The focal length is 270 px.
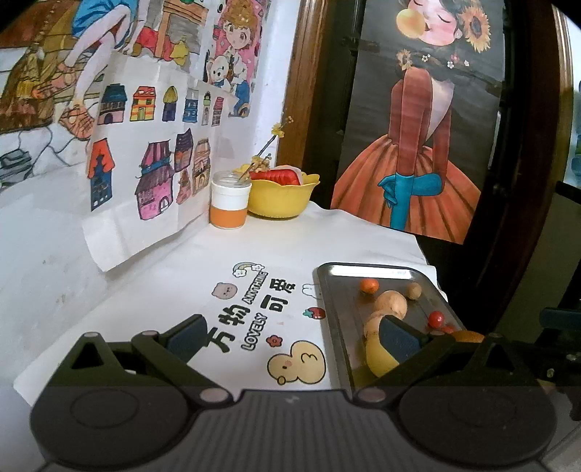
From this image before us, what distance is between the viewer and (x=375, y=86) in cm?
77.7

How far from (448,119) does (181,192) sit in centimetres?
92.3

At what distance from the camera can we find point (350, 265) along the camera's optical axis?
1.480 ft

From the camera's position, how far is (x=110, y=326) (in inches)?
9.68

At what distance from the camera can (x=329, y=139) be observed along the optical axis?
2.912 ft

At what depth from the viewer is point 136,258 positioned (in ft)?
1.119

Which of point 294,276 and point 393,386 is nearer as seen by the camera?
point 393,386

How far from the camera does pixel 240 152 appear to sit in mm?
642

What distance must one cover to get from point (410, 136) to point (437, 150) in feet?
0.372

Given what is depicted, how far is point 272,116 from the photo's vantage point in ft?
2.266

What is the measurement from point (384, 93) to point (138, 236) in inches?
34.62

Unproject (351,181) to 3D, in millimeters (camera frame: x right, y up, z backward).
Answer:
(215, 259, -944)

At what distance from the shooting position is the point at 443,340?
3.34 inches

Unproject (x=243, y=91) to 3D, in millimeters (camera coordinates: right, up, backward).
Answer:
(-115, 376, -542)

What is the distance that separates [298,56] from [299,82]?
8.2 cm

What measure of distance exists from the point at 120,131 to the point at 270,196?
36.2 centimetres

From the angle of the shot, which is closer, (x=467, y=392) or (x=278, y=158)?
(x=467, y=392)

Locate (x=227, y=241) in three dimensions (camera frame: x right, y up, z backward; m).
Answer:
(-0.123, 0.021, -0.497)

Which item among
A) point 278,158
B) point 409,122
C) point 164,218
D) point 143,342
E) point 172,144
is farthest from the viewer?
point 409,122

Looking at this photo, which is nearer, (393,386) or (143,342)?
(393,386)

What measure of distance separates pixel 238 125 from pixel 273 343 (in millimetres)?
507

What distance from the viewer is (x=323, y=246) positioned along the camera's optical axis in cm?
54.3

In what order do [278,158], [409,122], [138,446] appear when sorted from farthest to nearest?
[409,122], [278,158], [138,446]
